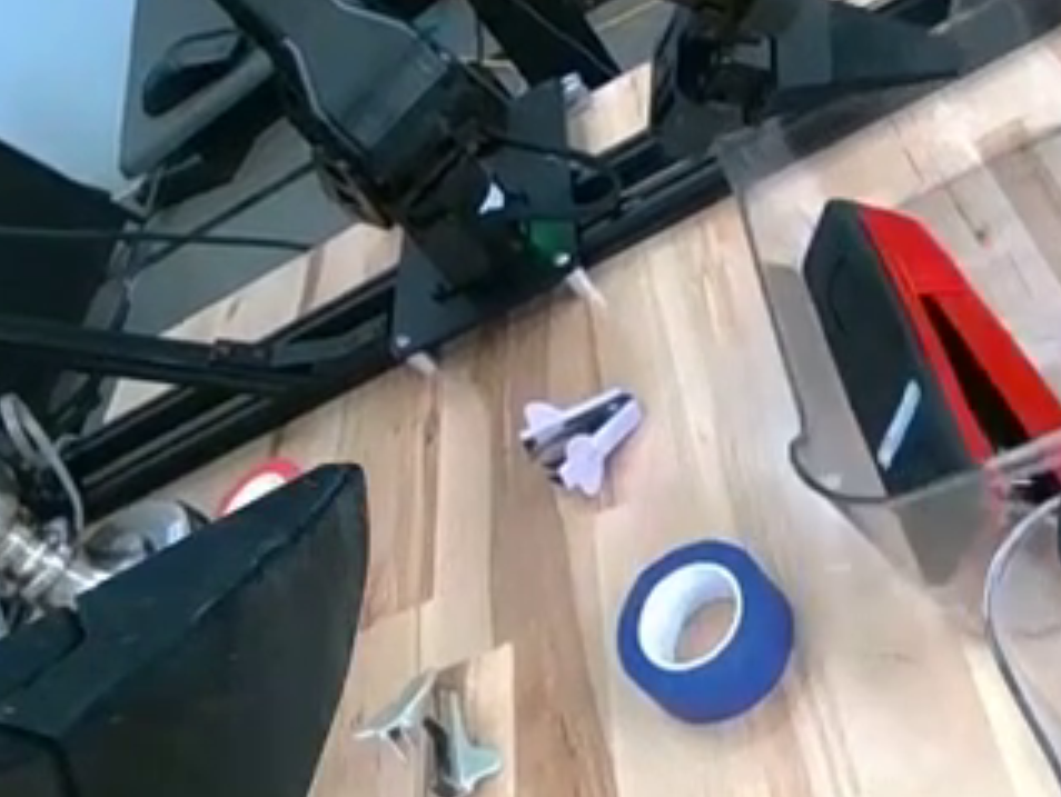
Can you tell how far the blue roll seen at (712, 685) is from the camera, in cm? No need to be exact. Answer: Somewhere near 38 centimetres.
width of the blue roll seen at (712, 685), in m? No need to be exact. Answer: 0.06 metres, roughly.
